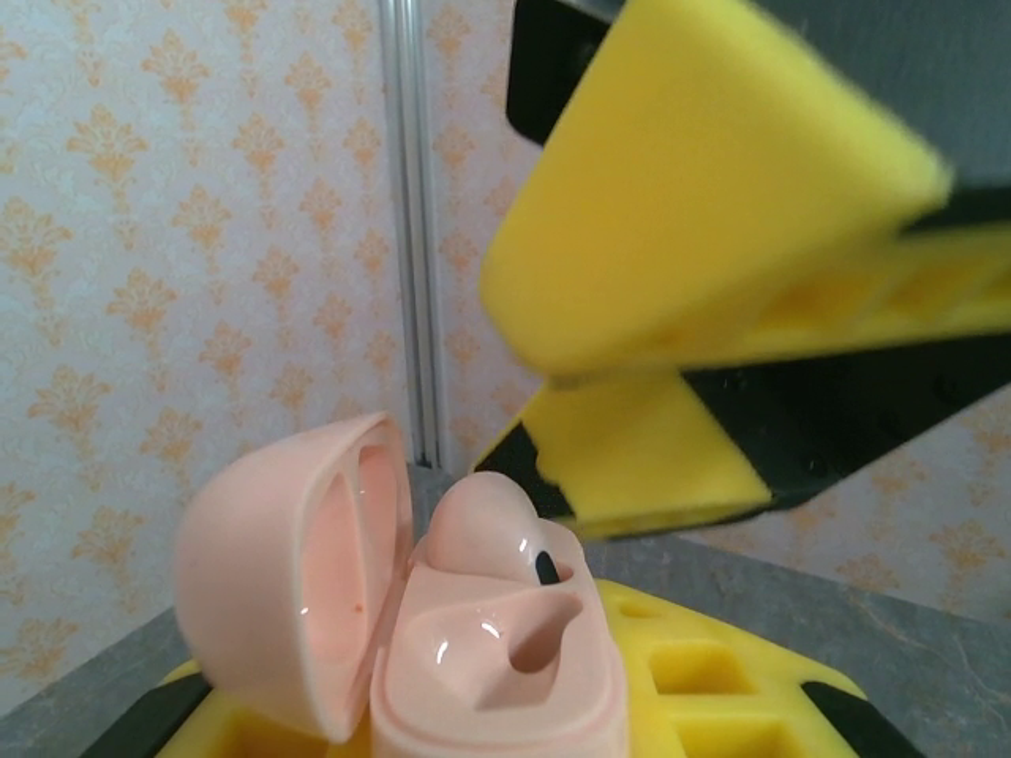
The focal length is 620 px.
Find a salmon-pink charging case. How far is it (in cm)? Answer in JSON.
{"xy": [539, 687], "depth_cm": 5.6}
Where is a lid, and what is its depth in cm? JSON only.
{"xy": [293, 548], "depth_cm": 5.0}
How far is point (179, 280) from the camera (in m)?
0.543
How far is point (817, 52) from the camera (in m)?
0.050
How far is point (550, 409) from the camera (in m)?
0.135
